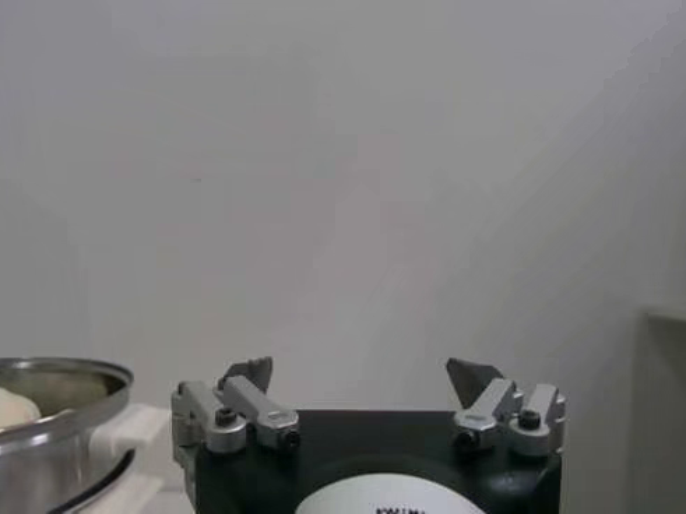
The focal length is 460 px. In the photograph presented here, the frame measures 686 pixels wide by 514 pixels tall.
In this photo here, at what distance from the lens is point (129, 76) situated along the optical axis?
0.59 metres

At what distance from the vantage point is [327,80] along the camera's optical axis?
22.87 inches

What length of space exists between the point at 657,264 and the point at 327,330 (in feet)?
1.39

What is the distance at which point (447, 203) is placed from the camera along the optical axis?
1.922 ft

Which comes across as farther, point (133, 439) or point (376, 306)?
point (376, 306)

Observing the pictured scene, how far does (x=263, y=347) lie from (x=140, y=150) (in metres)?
0.30

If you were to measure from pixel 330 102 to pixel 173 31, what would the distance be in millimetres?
219

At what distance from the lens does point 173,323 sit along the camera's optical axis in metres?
0.61

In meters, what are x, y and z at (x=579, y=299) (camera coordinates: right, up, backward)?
(0.300, -0.054, -0.587)

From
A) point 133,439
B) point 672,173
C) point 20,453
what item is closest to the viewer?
point 20,453

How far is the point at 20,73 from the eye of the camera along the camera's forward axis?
60.3cm

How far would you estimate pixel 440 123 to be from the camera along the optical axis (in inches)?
22.91

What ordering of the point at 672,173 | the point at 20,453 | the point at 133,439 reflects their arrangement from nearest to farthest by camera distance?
the point at 20,453, the point at 133,439, the point at 672,173

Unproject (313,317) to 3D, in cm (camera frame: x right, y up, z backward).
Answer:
(-3.8, -7.8, -59.5)

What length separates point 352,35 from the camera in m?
0.58

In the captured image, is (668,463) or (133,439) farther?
(668,463)

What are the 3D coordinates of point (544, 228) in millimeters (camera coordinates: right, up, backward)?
(254, 36, -585)

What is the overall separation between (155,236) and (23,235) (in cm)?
18.6

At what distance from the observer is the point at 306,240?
0.59 meters

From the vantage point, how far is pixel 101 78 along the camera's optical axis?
59.6 cm

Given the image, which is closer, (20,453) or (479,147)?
(20,453)

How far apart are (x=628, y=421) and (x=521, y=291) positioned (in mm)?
214

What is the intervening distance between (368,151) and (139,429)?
398mm
